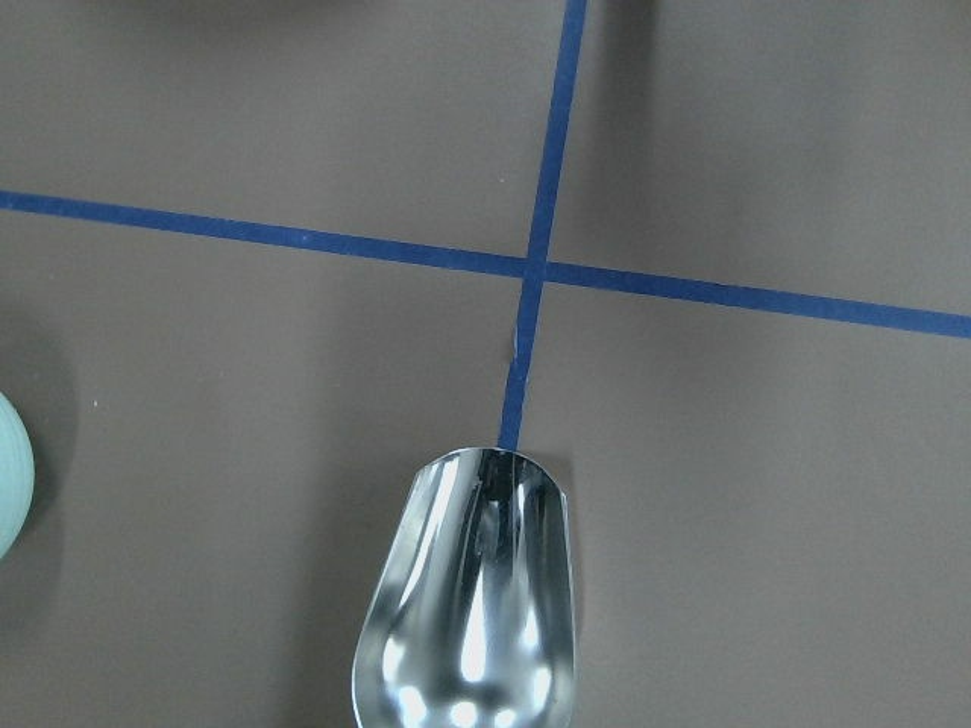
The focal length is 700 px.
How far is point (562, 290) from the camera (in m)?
0.344
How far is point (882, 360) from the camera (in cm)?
32.4
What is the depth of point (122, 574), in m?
0.371
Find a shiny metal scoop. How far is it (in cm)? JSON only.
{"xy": [466, 636], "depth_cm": 32.1}
